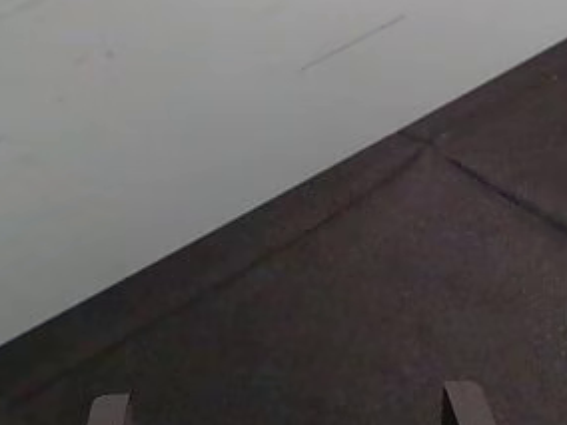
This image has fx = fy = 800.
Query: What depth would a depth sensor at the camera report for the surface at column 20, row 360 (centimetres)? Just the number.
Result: 55.0
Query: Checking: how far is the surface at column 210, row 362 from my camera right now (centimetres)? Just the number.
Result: 46.3
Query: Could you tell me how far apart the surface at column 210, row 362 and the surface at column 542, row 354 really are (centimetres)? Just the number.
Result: 18.7
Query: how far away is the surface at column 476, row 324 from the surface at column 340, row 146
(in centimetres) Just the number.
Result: 33.9
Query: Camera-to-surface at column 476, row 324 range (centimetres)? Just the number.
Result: 40.1
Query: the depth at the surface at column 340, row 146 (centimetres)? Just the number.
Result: 71.8
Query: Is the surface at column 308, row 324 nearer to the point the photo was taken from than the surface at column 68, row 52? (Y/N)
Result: Y.
